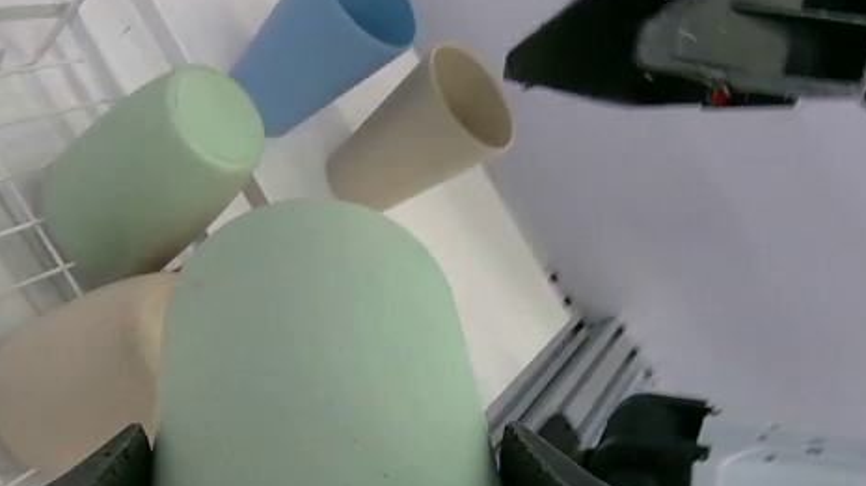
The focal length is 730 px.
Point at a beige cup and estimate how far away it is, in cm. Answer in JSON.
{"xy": [446, 121], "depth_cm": 48.2}
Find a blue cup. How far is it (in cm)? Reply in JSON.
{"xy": [343, 21], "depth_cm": 44.1}
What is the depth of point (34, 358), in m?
0.295
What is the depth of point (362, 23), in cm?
51.7
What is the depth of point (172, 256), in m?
0.378
